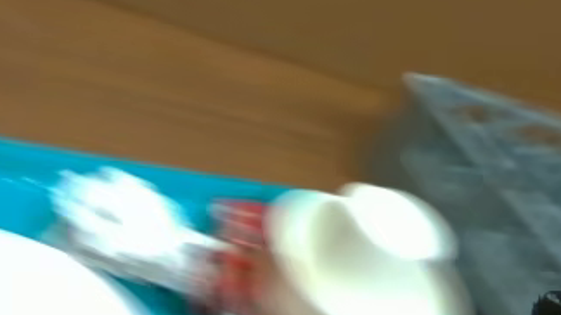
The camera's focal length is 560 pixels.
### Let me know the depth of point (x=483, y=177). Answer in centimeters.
I'd estimate 42.7 centimeters.

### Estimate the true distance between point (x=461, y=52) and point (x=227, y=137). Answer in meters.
It's about 0.423 meters.

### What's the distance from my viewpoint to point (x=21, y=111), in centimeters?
Roughly 37.8 centimeters from the viewpoint.

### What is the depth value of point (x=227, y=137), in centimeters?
Roughly 48.0 centimeters from the viewpoint.

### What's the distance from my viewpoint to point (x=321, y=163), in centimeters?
Close to 52.2 centimeters.

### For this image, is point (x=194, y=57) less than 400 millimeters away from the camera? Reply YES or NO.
NO

